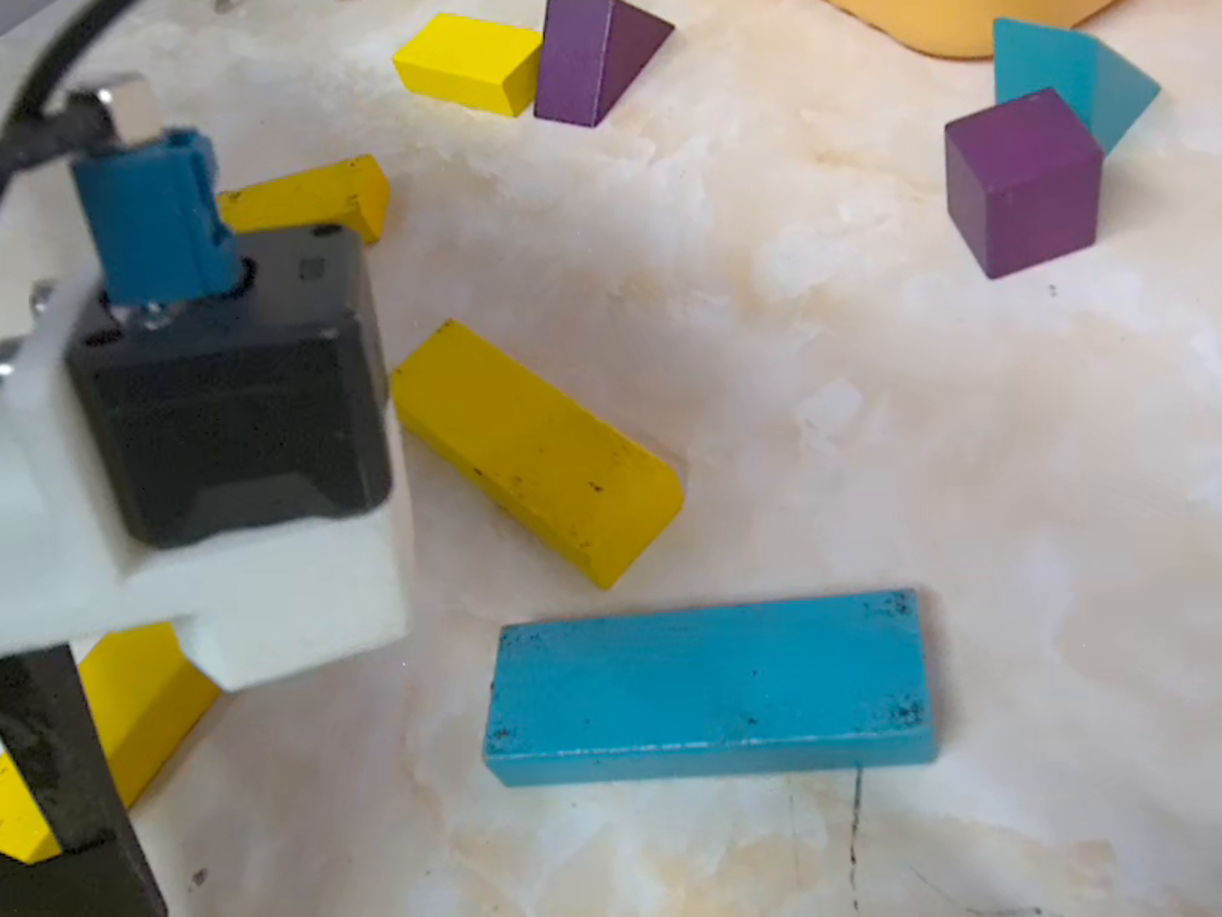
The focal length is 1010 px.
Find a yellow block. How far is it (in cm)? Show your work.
Pixel: (507, 431)
Edge pixels: (493, 497), (570, 399)
Apparent span = sqrt((570 - 493)^2 + (497 - 399)^2) = 125 px
Physical span: about 3.1 cm
Distance = focal length * physical span / apparent span = 1010 * 3.1 / 125 = 25.0 cm
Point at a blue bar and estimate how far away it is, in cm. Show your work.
Pixel: (738, 688)
Edge pixels: (489, 714), (925, 675)
Apparent span = sqrt((925 - 489)^2 + (714 - 675)^2) = 438 px
Physical span: about 9.0 cm
Distance = focal length * physical span / apparent span = 1010 * 9.0 / 438 = 20.8 cm
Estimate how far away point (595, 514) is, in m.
0.238
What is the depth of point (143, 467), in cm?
11.5
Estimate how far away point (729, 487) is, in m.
0.252
